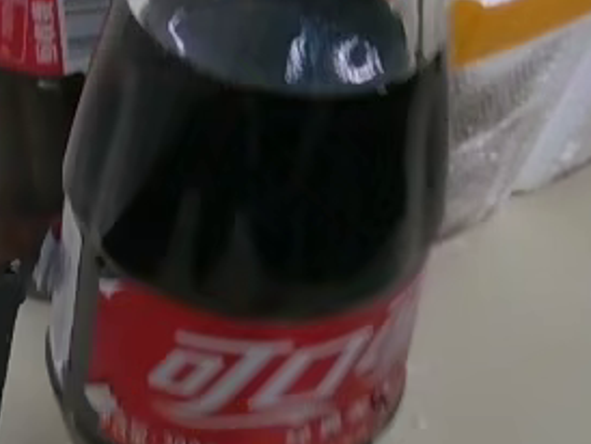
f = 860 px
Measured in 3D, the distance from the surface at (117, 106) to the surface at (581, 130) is 21.2 centimeters.
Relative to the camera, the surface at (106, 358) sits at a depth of 12.2 centimeters.
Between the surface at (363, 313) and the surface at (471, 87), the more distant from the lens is the surface at (471, 87).
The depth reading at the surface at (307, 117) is 9.8 centimeters.
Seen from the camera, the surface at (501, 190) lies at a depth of 27.2 centimeters.
